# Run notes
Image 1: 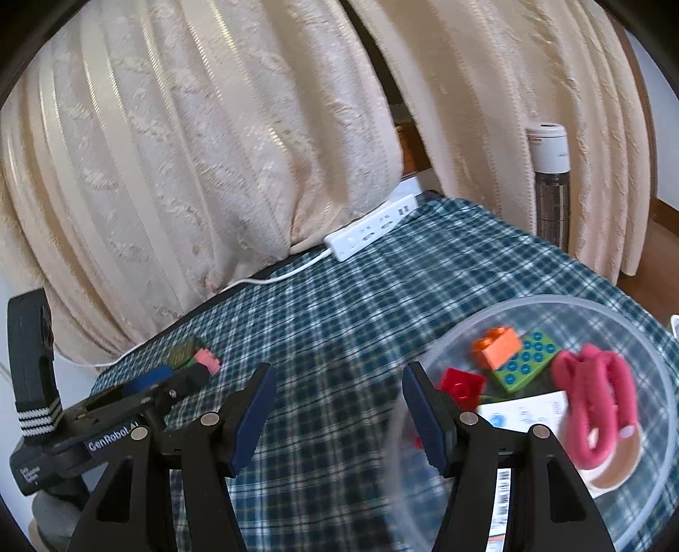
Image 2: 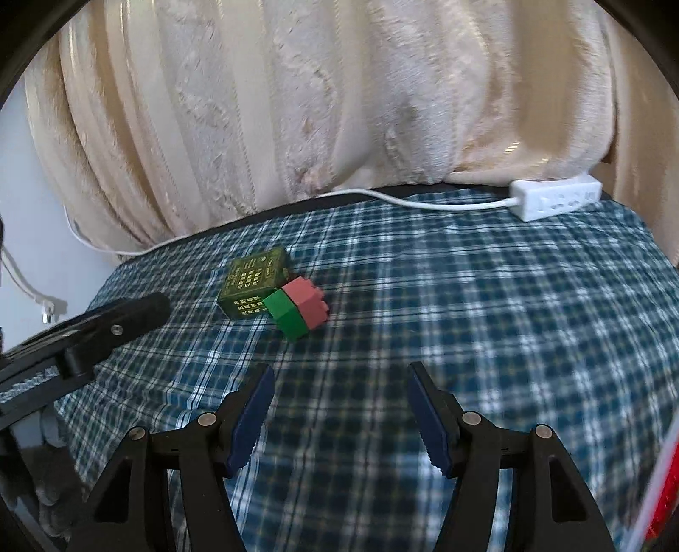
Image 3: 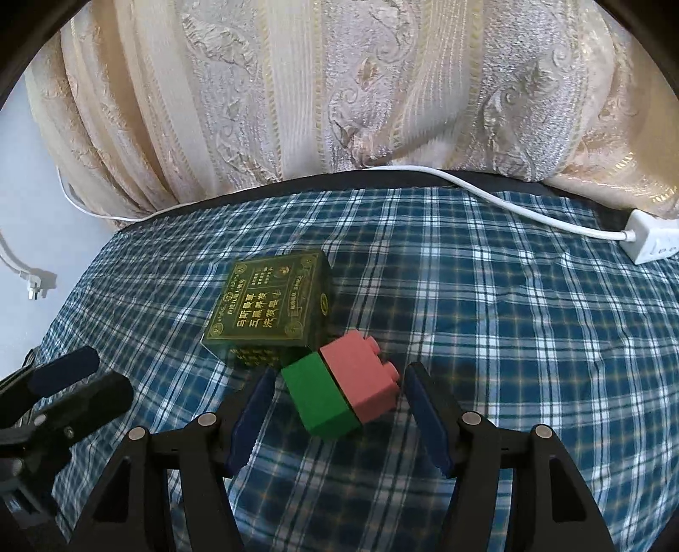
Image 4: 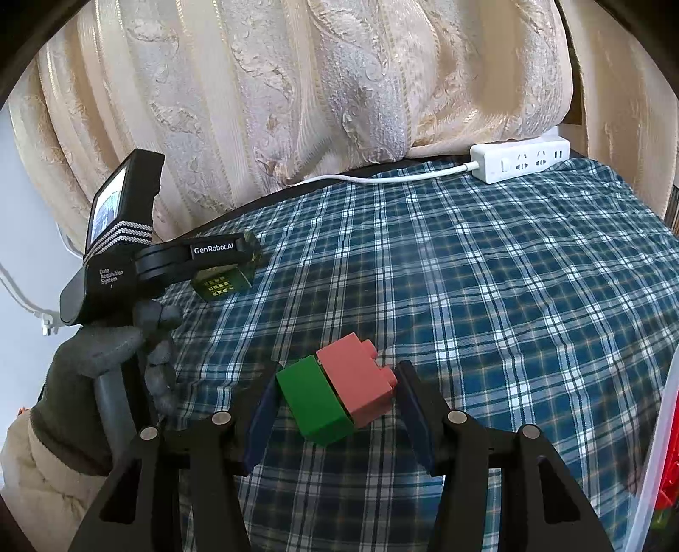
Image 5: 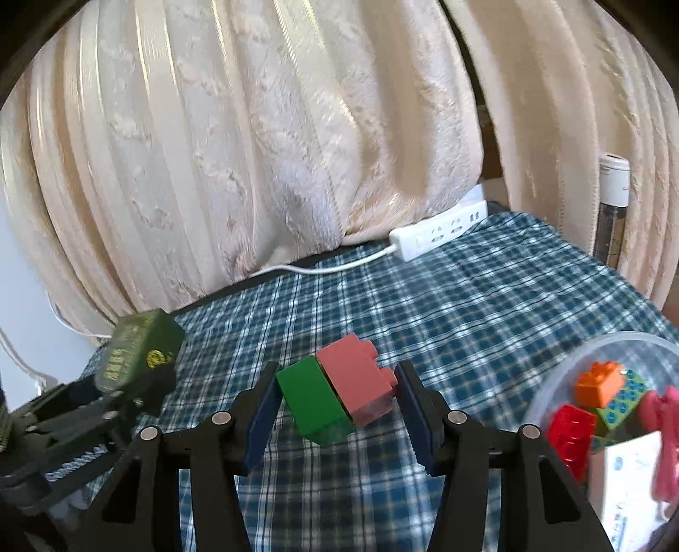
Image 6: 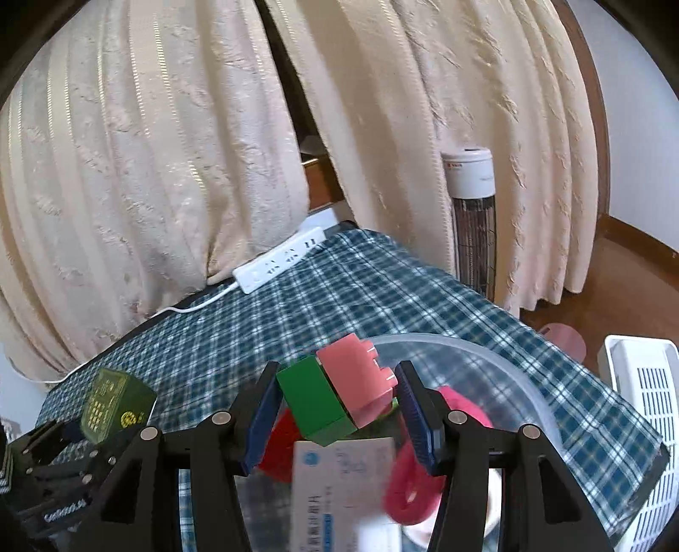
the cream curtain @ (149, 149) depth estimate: 12.2 in
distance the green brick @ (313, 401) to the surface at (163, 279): 20.4 in
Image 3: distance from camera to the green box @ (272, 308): 5.4 in
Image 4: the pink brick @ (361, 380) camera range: 3.9 in
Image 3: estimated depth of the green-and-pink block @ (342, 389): 4.0 in
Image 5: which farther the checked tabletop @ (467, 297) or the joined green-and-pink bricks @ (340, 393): the checked tabletop
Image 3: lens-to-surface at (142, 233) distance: 14.8 in
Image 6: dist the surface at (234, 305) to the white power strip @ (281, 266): 4.4 in
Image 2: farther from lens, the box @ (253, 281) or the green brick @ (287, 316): the box
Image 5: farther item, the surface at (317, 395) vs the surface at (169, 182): the surface at (169, 182)
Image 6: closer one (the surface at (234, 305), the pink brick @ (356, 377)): the pink brick @ (356, 377)
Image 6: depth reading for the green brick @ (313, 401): 3.8 in
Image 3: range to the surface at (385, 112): 8.4 in
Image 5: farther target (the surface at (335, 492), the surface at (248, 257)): the surface at (248, 257)
